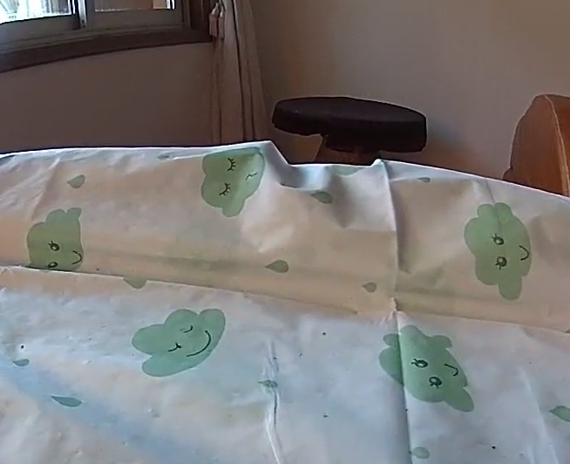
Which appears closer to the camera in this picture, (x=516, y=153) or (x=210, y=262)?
(x=210, y=262)

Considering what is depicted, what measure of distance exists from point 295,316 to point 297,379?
0.194ft

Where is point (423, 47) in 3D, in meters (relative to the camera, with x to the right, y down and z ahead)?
(0.625, -0.838, 2.235)

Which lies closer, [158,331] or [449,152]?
[158,331]

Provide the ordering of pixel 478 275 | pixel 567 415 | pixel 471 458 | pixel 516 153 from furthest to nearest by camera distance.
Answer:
pixel 516 153
pixel 478 275
pixel 567 415
pixel 471 458

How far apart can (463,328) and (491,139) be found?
2177 mm

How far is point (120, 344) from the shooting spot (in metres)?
0.260

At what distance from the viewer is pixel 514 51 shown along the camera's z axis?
2.079 metres

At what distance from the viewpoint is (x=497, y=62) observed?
2.127m

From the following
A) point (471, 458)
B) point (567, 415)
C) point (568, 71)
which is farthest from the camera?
point (568, 71)

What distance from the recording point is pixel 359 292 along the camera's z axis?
0.310 m

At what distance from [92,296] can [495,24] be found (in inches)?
89.42

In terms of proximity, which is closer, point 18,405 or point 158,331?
point 18,405

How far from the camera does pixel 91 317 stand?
280 mm

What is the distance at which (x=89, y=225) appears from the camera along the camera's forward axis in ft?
1.105

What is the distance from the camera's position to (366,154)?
6.652 ft

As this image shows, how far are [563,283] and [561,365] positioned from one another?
0.213 ft

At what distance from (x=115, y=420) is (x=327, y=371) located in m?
0.100

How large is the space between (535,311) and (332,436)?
0.562 ft

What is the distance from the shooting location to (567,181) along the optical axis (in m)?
1.065

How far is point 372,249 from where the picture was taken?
31.6 centimetres

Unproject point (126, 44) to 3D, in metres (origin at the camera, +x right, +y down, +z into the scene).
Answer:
(-0.527, -0.704, 1.809)

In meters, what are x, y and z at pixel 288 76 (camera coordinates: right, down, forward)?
(0.037, -0.749, 2.497)
